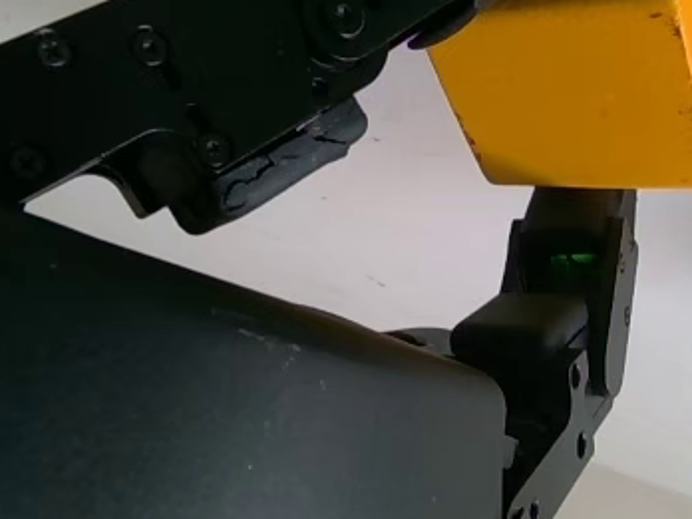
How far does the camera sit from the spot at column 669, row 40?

10.6 cm

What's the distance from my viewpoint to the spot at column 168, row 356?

6.4 cm

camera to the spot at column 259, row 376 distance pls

6.9 cm

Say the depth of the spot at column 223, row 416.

6.7 cm

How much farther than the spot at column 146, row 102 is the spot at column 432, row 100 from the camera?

16.8 cm

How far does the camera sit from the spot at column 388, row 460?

8.1 cm

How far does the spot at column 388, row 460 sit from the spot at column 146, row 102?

4.5 cm

